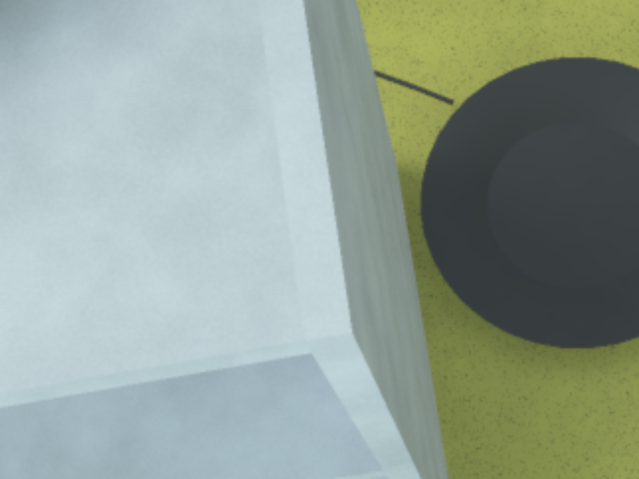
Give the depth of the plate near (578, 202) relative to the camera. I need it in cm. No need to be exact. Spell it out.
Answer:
Ninety centimetres
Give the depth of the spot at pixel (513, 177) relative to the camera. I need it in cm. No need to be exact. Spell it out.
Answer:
Ninety-two centimetres
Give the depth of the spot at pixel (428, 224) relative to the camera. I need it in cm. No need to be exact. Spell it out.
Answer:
Ninety centimetres
